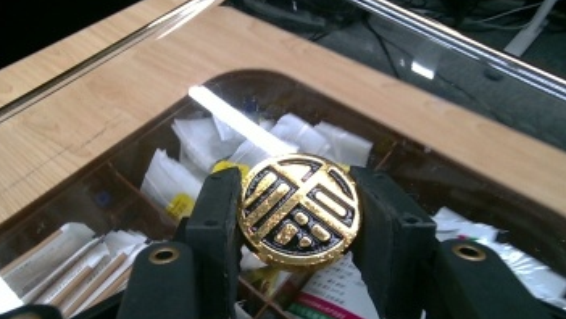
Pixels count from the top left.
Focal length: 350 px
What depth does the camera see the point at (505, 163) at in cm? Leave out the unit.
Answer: 28.8
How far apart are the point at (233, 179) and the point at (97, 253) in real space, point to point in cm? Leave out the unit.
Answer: 13.3
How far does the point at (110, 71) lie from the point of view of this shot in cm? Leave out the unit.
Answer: 34.8
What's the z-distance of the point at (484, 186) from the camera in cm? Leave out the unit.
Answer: 20.1
